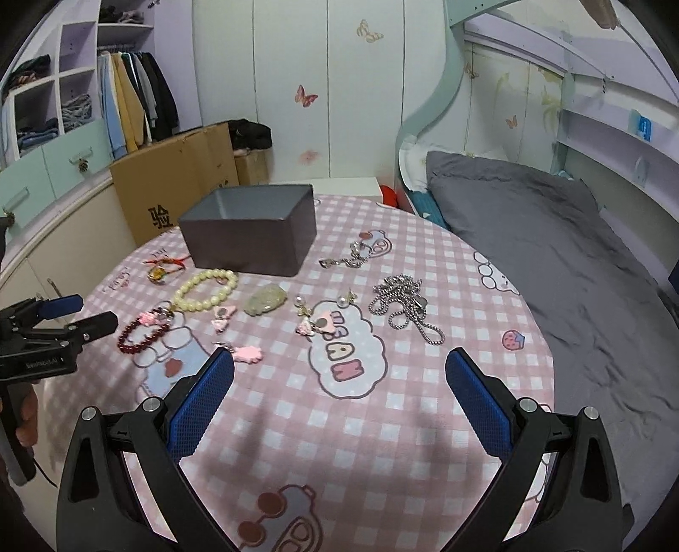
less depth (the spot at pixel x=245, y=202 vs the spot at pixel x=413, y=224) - The spot at pixel x=245, y=202.
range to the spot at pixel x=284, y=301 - 0.25 m.
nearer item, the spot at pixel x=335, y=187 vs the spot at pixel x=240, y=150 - The spot at pixel x=240, y=150.
